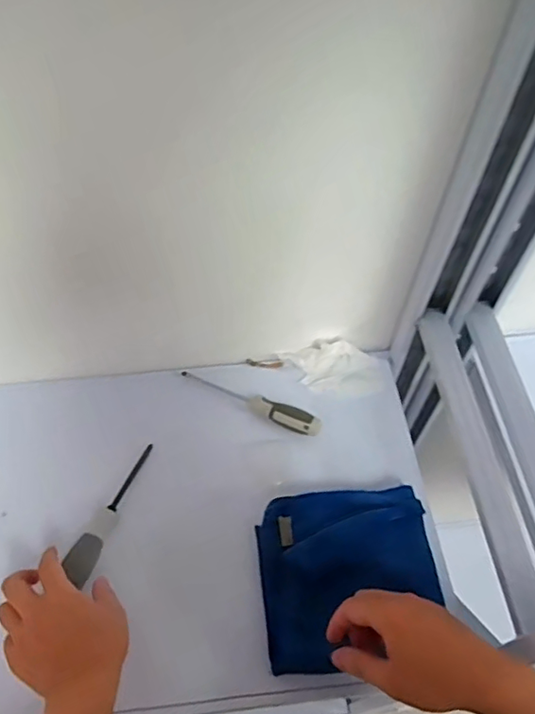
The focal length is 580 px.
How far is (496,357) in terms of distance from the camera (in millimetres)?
646

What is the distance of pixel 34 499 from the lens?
0.636 metres

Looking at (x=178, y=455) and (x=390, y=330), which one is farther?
(x=390, y=330)

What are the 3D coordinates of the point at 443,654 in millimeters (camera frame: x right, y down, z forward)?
(135, 229, 423)

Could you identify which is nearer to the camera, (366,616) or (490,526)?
(366,616)

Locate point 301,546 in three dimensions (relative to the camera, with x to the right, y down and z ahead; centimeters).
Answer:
(3.4, 19.6, 57.6)

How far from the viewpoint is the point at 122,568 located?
58.2cm

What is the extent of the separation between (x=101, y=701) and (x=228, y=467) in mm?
286

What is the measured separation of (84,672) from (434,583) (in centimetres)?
34.6

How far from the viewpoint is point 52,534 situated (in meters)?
0.611

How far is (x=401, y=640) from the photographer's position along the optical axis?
0.439m

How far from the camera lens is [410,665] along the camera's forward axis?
431 mm

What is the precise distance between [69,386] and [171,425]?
0.149 m

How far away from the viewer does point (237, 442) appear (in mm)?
679

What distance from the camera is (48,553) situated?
0.532 metres

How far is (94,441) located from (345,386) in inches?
12.59

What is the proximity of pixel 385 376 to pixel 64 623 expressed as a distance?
48.0 cm

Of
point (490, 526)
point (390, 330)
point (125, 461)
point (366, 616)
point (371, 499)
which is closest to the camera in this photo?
point (366, 616)

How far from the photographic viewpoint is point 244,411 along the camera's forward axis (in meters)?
0.701

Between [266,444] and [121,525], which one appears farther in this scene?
[266,444]

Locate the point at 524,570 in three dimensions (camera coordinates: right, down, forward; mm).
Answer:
(234, 196, 516)

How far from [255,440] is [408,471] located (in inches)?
7.25

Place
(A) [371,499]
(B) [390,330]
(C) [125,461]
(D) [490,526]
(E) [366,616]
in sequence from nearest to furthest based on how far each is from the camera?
(E) [366,616] → (D) [490,526] → (A) [371,499] → (C) [125,461] → (B) [390,330]
